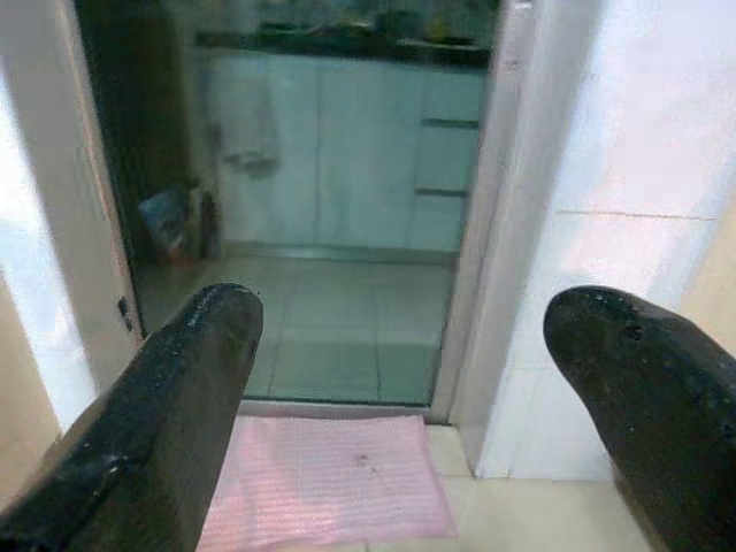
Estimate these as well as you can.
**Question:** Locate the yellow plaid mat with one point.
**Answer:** I'd need a view that shows the yellow plaid mat, and this one doesn't.

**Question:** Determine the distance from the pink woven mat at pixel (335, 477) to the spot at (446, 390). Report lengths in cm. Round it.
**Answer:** 28 cm.

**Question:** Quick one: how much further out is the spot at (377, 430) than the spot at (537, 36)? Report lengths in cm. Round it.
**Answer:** 33 cm.

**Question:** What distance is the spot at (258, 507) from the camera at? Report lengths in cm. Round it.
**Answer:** 82 cm.

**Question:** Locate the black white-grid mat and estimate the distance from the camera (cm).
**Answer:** I can't tell, because I don't see any black white-grid mat.

